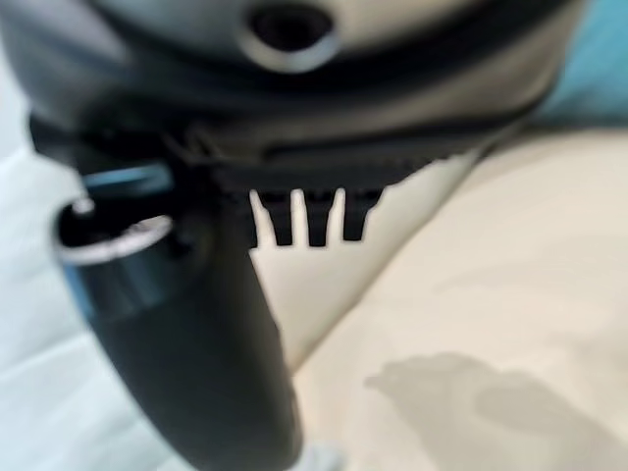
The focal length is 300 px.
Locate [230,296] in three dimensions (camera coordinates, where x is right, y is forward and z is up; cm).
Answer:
(-2.0, 7.0, -1.2)

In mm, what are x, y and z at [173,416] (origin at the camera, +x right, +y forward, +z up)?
(-35, 74, -42)

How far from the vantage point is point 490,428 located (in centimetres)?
17.7

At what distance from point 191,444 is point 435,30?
0.345ft

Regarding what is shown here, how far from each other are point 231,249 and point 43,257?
0.745ft

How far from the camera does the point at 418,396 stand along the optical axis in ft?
0.723

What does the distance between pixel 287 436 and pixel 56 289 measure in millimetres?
212

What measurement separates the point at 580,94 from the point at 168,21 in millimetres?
434

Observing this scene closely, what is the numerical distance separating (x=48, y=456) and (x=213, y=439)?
0.648 feet

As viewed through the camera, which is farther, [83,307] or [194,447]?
[194,447]

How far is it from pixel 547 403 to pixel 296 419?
6.15 inches

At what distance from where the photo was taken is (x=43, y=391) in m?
0.195

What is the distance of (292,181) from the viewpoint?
68 mm

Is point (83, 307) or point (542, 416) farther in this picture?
point (542, 416)

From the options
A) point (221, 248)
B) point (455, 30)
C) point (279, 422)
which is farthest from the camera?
point (279, 422)

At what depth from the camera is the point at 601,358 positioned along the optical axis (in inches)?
6.46

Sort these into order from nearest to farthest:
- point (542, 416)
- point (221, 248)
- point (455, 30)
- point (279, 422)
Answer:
point (455, 30) < point (221, 248) < point (279, 422) < point (542, 416)

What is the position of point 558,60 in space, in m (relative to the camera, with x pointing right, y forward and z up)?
(0.044, 0.052, 0.033)

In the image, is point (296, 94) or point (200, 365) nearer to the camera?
point (296, 94)

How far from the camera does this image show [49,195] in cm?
23.1

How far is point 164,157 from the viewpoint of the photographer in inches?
2.26

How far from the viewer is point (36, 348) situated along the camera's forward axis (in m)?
0.200

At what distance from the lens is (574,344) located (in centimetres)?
17.9
